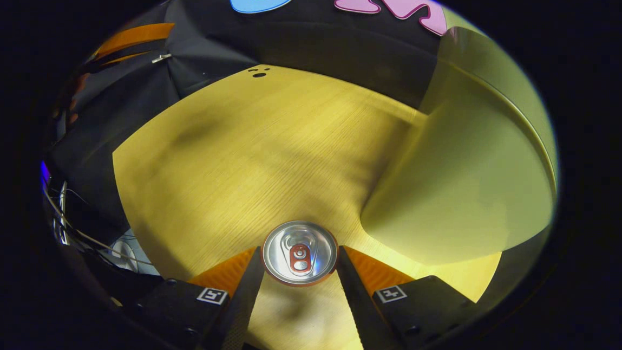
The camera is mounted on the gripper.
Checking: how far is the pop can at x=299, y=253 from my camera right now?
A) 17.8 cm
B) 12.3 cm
B
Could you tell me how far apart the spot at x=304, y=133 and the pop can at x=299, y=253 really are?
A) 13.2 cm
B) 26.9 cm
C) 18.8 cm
B
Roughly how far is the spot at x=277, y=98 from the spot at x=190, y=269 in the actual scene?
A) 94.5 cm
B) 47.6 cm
B
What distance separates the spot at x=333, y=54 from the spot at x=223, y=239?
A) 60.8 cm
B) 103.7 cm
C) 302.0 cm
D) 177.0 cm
A
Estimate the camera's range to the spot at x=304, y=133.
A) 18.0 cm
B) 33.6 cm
B
